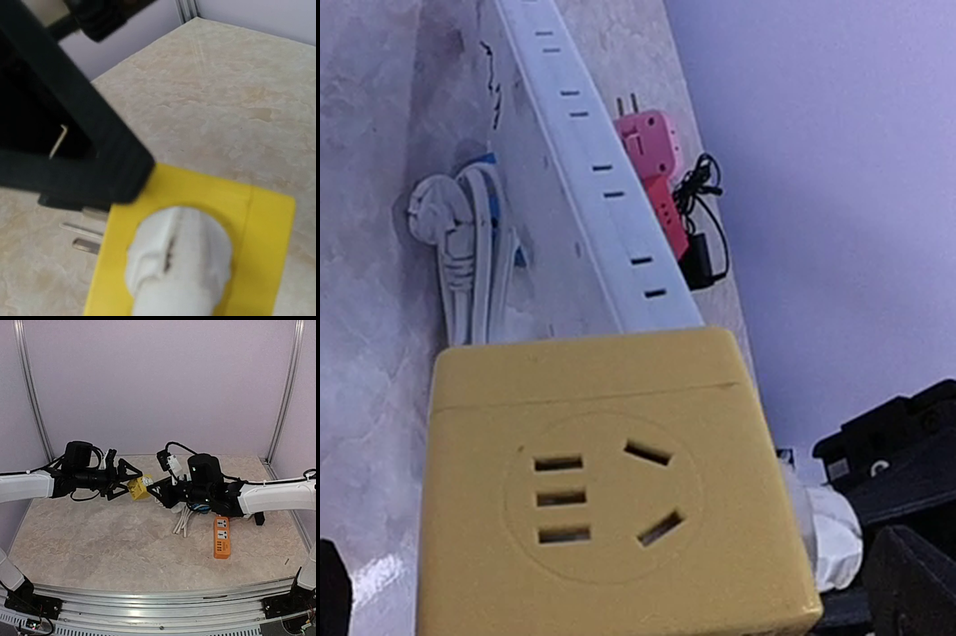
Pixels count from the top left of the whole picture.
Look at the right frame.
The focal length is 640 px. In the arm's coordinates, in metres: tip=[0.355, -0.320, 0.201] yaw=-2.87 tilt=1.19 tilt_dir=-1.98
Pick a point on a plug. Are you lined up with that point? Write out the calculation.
Plug: at (829, 532)
Where the gripper would land if lowered vertically: (604, 574)
Gap right in the image ~ 0.030 m
Gap up in the image ~ 0.003 m
Image right, in the arm's axes = (cos(yaw), sin(yaw)) = (cos(-2.87), sin(-2.87)) = (-0.963, -0.268)
Image up, in the arm's axes = (-sin(yaw), cos(yaw)) = (0.268, -0.963)
Move = gap right * image right + gap up * image up = 0.030 * (-0.963, -0.268) + 0.003 * (0.268, -0.963) = (-0.028, -0.011) m
Goal = tip + move = (0.355, -0.320) + (-0.028, -0.011) = (0.327, -0.331) m
Length of the move = sqrt((-0.028)**2 + (-0.011)**2) = 0.030 m
Lined up (within 0.02 m)? 0.030 >= 0.02, so no
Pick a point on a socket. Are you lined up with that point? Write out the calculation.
Socket: at (613, 510)
Where the gripper would land if lowered vertically: (604, 574)
Gap right in the image ~ -0.012 m
Gap up in the image ~ 0.010 m
Image right, in the arm's axes = (cos(yaw), sin(yaw)) = (cos(-2.87), sin(-2.87)) = (-0.963, -0.268)
Image up, in the arm's axes = (-sin(yaw), cos(yaw)) = (0.268, -0.963)
Move = gap right * image right + gap up * image up = -0.012 * (-0.963, -0.268) + 0.010 * (0.268, -0.963) = (0.014, -0.006) m
Goal = tip + move = (0.355, -0.320) + (0.014, -0.006) = (0.369, -0.326) m
Length of the move = sqrt(0.014**2 + (-0.006)**2) = 0.015 m
Lined up (within 0.02 m)? 0.015 < 0.02, so yes
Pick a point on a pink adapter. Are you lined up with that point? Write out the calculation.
Pink adapter: at (652, 161)
Where the gripper would land if lowered vertically: (604, 574)
Gap right in the image ~ 0.288 m
Gap up in the image ~ 0.246 m
Image right, in the arm's axes = (cos(yaw), sin(yaw)) = (cos(-2.87), sin(-2.87)) = (-0.963, -0.268)
Image up, in the arm's axes = (-sin(yaw), cos(yaw)) = (0.268, -0.963)
Move = gap right * image right + gap up * image up = 0.288 * (-0.963, -0.268) + 0.246 * (0.268, -0.963) = (-0.211, -0.314) m
Goal = tip + move = (0.355, -0.320) + (-0.211, -0.314) = (0.144, -0.634) m
Length of the move = sqrt((-0.211)**2 + (-0.314)**2) = 0.378 m
Lined up (within 0.02 m)? 0.378 >= 0.02, so no
